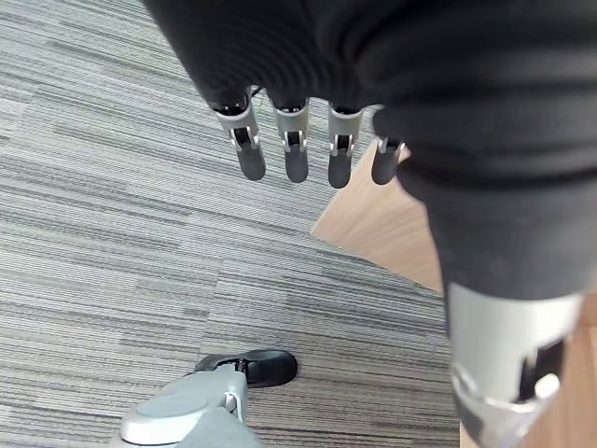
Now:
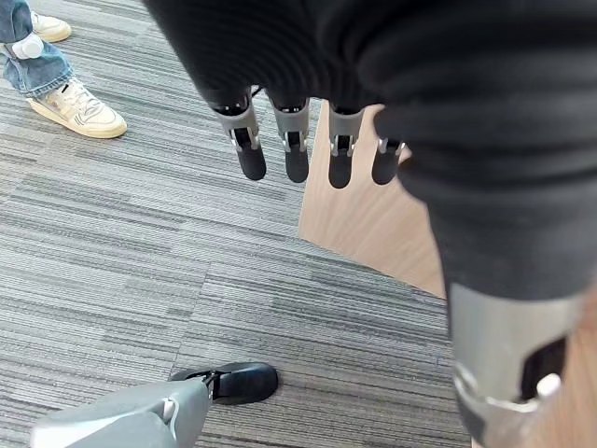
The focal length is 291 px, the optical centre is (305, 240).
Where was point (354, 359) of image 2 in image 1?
[362, 351]
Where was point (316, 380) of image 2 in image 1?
[330, 371]
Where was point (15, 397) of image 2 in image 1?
[38, 405]
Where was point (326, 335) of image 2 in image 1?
[337, 330]
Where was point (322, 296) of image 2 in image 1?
[333, 292]
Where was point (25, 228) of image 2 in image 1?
[12, 222]
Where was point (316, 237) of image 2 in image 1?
[331, 237]
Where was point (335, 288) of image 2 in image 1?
[345, 284]
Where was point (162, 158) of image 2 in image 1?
[156, 137]
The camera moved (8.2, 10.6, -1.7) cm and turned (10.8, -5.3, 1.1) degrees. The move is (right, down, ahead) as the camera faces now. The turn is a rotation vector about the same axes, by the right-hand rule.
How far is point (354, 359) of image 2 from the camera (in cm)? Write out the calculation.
Same point in image 1: (362, 351)
Lens distortion: small
Without the rotation = (362, 351) rotated by (-10.8, 5.3, -1.1) degrees = (401, 422)
Shift in y = 422 - 359 = 63 px
Pixels from centre = 422 - 240 = 182 px
Depth = (focal length * move down - pixels from centre * move ahead) / shift = (291 * 10.6 - 182 * (-1.7)) / 63 = (3084.6 - (-309.4)) / 63 = 3394 / 63 = 53.9 cm
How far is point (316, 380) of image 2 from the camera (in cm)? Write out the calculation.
Same point in image 1: (330, 371)
Lens distortion: small
Without the rotation = (330, 371) rotated by (-10.8, 5.3, -1.1) degrees = (365, 446)
Shift in y = 446 - 380 = 66 px
Pixels from centre = 446 - 240 = 206 px
Depth = (focal length * move down - pixels from centre * move ahead) / shift = (291 * 10.6 - 206 * (-1.7)) / 66 = (3084.6 - (-350.2)) / 66 = 3434.8 / 66 = 52.0 cm
